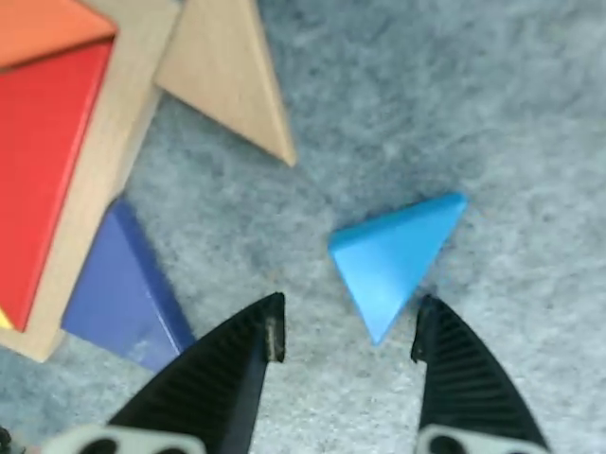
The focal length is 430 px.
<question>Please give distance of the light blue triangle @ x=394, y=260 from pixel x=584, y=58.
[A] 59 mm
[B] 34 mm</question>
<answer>[A] 59 mm</answer>
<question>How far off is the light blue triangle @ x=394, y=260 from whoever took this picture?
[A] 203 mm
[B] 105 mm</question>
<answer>[B] 105 mm</answer>
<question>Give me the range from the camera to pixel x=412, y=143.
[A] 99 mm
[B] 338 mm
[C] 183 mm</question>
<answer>[A] 99 mm</answer>
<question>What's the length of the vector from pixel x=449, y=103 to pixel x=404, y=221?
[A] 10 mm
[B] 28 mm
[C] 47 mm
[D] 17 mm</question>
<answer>[B] 28 mm</answer>
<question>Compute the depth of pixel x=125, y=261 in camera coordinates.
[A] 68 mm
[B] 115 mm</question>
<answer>[B] 115 mm</answer>
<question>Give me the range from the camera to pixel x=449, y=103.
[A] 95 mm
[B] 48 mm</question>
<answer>[A] 95 mm</answer>
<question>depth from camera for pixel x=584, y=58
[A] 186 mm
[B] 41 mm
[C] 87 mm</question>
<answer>[C] 87 mm</answer>
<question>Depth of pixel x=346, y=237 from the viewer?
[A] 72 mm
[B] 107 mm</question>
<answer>[B] 107 mm</answer>
